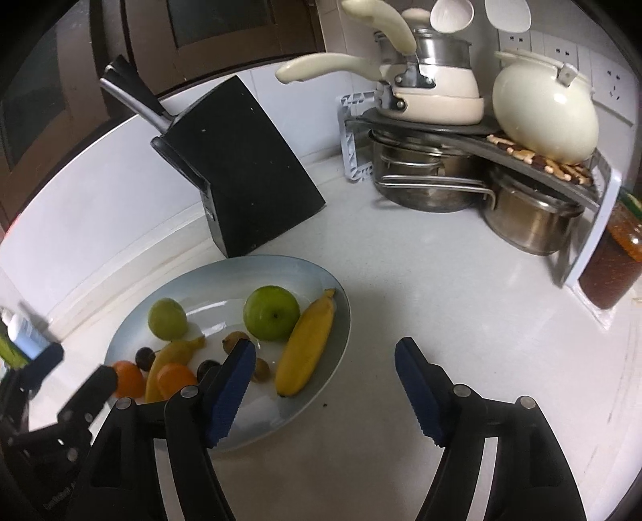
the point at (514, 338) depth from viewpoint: 0.185 m
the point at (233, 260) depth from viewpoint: 0.291 m
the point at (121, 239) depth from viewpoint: 0.302 m
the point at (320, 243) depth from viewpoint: 0.327 m
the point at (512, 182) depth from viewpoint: 0.218 m
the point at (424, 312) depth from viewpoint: 0.228 m
